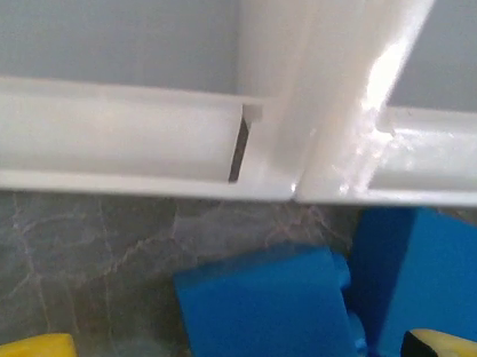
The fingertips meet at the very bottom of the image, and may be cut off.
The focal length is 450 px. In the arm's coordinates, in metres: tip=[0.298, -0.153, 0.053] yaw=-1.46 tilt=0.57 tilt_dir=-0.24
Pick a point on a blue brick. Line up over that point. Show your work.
Blue brick: at (269, 331)
Spot straight below the gripper: (225, 342)
Gap right in the image ≈ 0.010 m
Gap up in the image ≈ 0.002 m
Image right, in the arm's axes = (cos(yaw), sin(yaw)) = (cos(-1.46), sin(-1.46)) = (0.111, -0.994)
Image up, in the arm's axes = (-sin(yaw), cos(yaw)) = (0.994, 0.111)
Move = gap right · image right + gap up · image up = 0.010 · (0.111, -0.994) + 0.002 · (0.994, 0.111) = (0.003, -0.010) m
Target = tip + move = (0.298, -0.153) + (0.003, -0.010) = (0.301, -0.163) m
Distance to move = √(0.003² + (-0.010)²) = 0.010 m
Lined up to begin with (within 0.02 m)? 0.010 < 0.02, so yes
